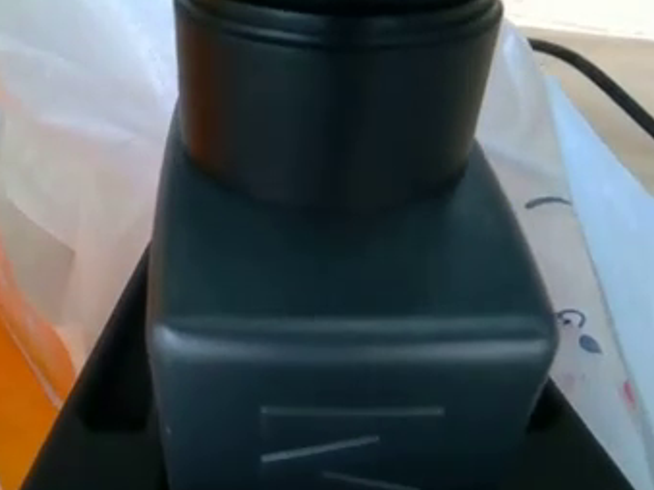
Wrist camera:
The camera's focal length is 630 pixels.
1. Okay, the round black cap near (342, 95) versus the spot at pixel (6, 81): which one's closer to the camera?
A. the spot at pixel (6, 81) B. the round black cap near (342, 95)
B
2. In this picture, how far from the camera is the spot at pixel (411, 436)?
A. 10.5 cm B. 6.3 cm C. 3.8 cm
B
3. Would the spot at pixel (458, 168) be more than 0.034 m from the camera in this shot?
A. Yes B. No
A
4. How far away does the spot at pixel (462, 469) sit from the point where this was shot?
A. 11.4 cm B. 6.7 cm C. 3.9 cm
B
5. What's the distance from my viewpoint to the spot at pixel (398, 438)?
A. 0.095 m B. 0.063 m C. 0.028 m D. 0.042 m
B
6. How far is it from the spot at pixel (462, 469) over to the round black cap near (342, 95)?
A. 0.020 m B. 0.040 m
B
